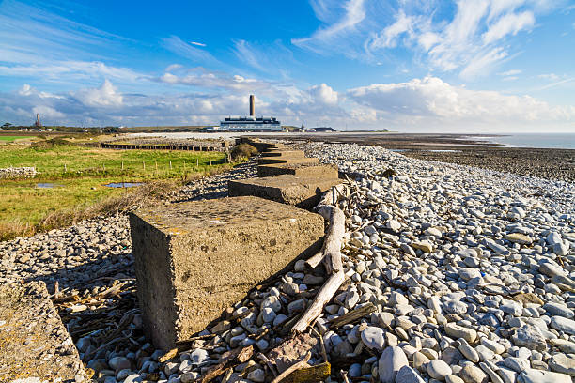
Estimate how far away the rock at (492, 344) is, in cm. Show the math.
Opposite edges: (480, 339), (504, 352)
True size ≈ 20.2 cm
Size in the image = √((504 − 480)² + (352 − 339)²) = 27 px
Focal length ≈ 320 px
Distance from the camera = focal length × true size ÷ size in the image = 320 × 20.2 ÷ 27 = 239.4 cm
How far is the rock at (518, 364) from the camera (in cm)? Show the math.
Opposite edges: (503, 360), (530, 367)
True size ≈ 19.5 cm
Size in the image = √((530 − 503)² + (367 − 360)²) = 28 px
Distance from the camera = focal length × true size ÷ size in the image = 320 × 19.5 ÷ 28 = 222.9 cm
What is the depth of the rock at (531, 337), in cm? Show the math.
Opposite edges: (512, 335), (547, 346)
True size ≈ 29.1 cm
Size in the image = √((547 − 512)² + (346 − 335)²) = 37 px
Distance from the camera = focal length × true size ÷ size in the image = 320 × 29.1 ÷ 37 = 251.7 cm
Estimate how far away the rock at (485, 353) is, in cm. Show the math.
Opposite edges: (475, 347), (492, 359)
True size ≈ 15.5 cm
Size in the image = √((492 − 475)² + (359 − 347)²) = 21 px
Distance from the camera = focal length × true size ÷ size in the image = 320 × 15.5 ÷ 21 = 236.2 cm
